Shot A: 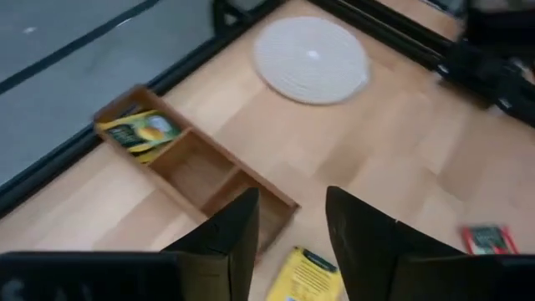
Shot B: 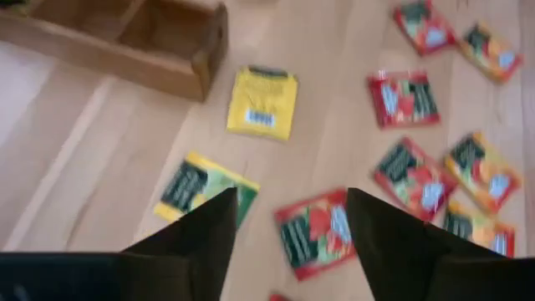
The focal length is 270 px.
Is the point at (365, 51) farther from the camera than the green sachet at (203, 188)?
yes
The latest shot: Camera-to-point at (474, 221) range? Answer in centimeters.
27.6 centimetres
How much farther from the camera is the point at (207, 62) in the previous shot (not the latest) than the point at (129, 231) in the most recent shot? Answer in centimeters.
20.0 centimetres
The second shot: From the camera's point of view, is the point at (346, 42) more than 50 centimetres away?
no
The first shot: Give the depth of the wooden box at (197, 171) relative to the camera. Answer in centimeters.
34.2 centimetres
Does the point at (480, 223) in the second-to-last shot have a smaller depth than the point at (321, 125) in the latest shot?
no
